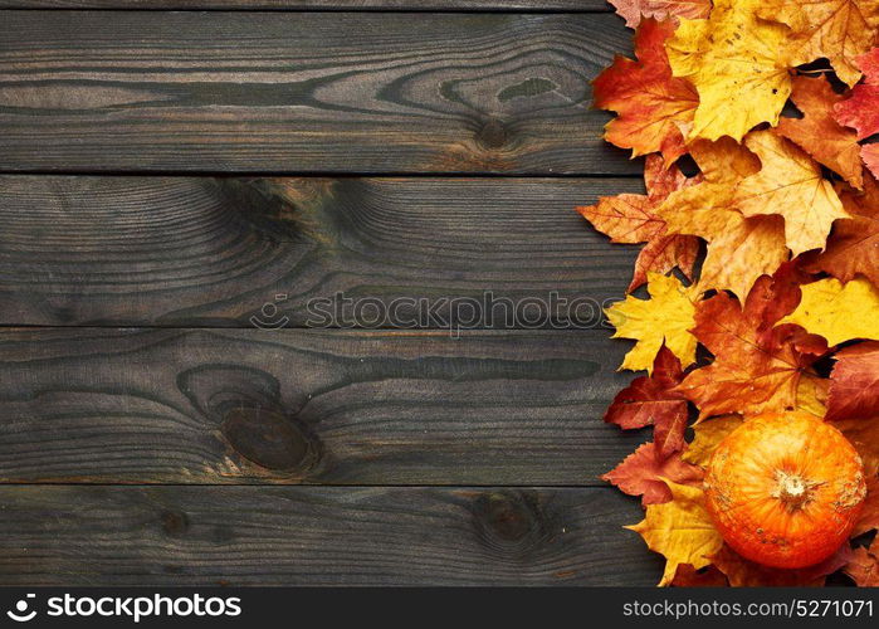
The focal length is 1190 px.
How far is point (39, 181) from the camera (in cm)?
101.3
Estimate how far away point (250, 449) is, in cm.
101.3
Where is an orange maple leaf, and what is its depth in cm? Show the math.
Location: (724, 220)
Edge pixels: (699, 140), (747, 293)
Span in the image = sqrt((747 - 699)^2 + (293 - 140)^2) = 160 px
Actual span: about 13.2 cm
Depth = focal length * actual span / span in the image = 1190 * 13.2 / 160 = 98.2 cm
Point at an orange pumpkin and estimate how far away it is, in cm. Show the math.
Location: (785, 489)
Edge pixels: (706, 492), (865, 487)
Span in the image = sqrt((865 - 706)^2 + (492 - 487)^2) = 159 px
Actual span: about 12.5 cm
Depth = focal length * actual span / span in the image = 1190 * 12.5 / 159 = 93.6 cm
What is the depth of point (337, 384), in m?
1.012
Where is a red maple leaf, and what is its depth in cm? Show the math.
Location: (751, 350)
Edge pixels: (717, 414), (795, 267)
Span in the image = sqrt((795 - 717)^2 + (414 - 267)^2) = 166 px
Actual span: about 13.7 cm
Depth = focal length * actual span / span in the image = 1190 * 13.7 / 166 = 98.2 cm
